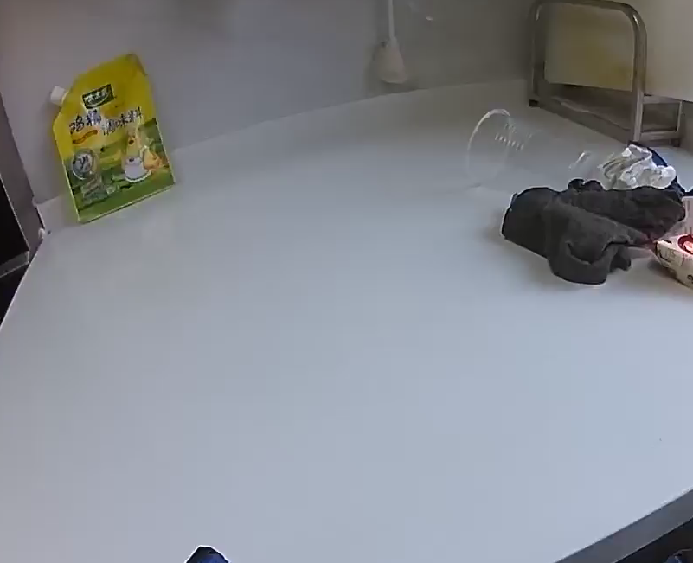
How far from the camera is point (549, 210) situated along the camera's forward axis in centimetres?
33.8

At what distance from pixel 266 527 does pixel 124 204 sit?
1.636 feet

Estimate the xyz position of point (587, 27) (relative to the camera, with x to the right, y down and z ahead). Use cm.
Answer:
(26.6, -32.6, 54.7)

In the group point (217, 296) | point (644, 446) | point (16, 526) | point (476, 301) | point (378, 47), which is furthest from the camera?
point (378, 47)

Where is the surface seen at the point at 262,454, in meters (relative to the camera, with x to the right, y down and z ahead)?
(-0.041, 0.079, 0.237)

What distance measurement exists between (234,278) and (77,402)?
144mm

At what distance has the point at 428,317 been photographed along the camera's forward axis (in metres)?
0.304

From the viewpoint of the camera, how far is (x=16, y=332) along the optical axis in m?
0.405

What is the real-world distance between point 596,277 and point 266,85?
1.560 ft

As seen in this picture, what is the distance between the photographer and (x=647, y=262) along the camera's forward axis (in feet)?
1.061

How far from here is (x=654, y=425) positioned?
208mm

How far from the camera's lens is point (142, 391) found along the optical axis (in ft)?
0.973

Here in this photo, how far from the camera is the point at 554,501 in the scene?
0.186m

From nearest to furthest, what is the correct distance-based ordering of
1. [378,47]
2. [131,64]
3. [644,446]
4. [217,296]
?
[644,446] < [217,296] < [131,64] < [378,47]

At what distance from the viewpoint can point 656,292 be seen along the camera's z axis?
0.294 m

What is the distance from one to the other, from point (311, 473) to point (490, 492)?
0.258ft

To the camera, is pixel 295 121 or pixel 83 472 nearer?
pixel 83 472

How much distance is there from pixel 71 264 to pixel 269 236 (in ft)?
0.746

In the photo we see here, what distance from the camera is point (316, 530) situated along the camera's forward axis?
0.197 metres

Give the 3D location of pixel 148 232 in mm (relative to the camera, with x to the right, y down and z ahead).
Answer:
(-199, -57, 509)

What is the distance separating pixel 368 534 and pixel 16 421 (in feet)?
0.846

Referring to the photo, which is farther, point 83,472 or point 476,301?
point 476,301
